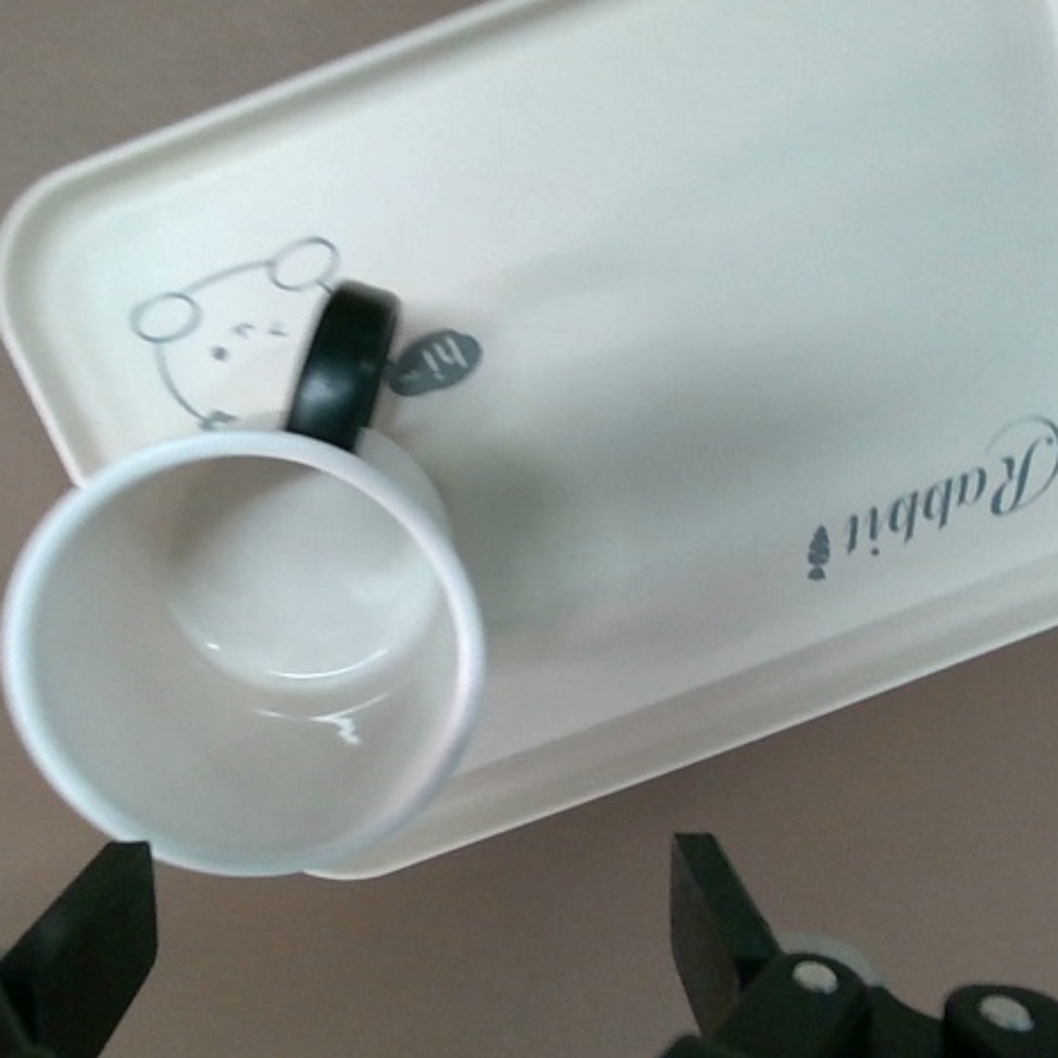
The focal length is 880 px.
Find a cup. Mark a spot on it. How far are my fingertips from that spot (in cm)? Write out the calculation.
Where the fingertips would meet: pixel (417, 856), depth: about 16.4 cm
Cup: pixel (243, 638), depth: about 26.3 cm
Forward = object depth - fingertip depth = 26.3 - 16.4 = 9.9 cm
Right of the fingertips: about -5.9 cm
Down from the fingertips: about -2.8 cm
Total distance = sqrt(forward^2 + right^2 + down^2) = sqrt(9.9^2 + (-5.9)^2 + (-2.8)^2) = 11.9 cm
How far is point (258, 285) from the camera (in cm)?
24.3
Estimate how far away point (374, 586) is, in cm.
25.8
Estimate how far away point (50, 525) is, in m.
0.17
